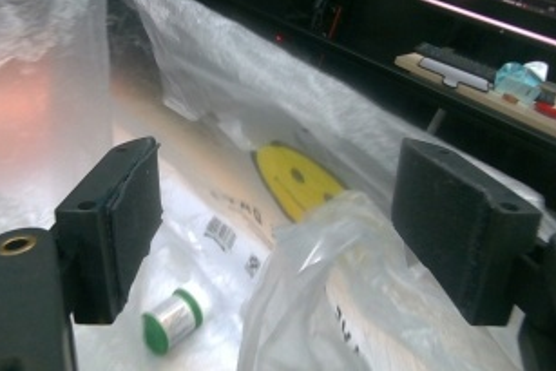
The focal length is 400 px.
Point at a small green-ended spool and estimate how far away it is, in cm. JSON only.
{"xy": [171, 319], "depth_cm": 33.4}
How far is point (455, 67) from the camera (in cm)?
121.0
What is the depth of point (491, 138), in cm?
145.2
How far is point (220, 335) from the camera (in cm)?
36.0
